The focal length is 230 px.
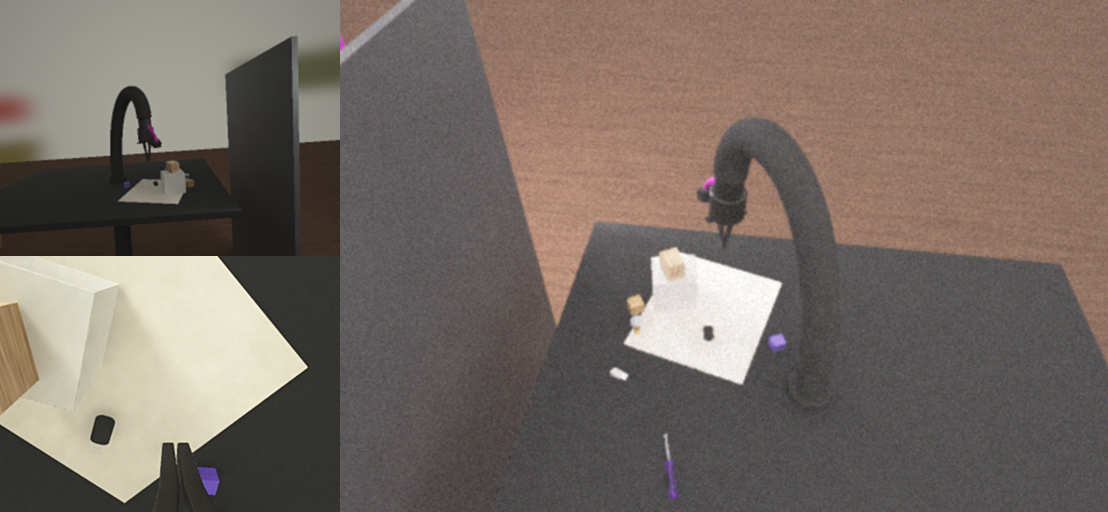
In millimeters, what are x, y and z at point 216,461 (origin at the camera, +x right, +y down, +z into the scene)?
(58, 99, 303)

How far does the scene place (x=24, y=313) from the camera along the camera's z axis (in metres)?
0.128

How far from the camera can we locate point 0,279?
12.0 cm

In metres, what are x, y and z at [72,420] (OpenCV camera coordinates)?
(-0.115, 0.043, 0.264)

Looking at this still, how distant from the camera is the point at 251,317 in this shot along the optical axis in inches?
8.85

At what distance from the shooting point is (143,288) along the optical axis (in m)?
0.209

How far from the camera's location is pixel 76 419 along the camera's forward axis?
0.263m

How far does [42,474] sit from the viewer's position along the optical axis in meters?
0.300

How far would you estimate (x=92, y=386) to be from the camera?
246mm

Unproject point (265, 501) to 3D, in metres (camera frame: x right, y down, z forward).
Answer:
(0.132, 0.165, 0.338)

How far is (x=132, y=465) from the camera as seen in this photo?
11.68 inches

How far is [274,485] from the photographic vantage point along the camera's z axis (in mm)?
325
